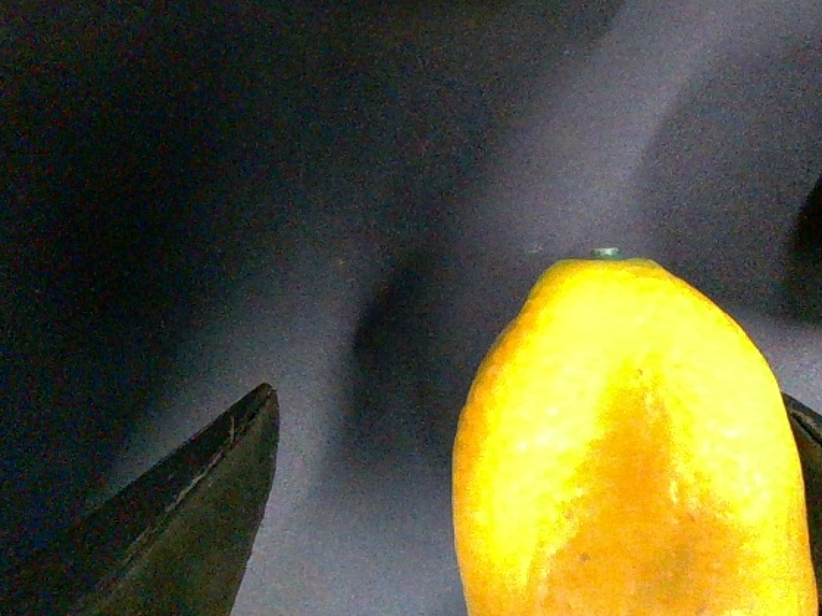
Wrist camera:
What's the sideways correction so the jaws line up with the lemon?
1.3 centimetres right

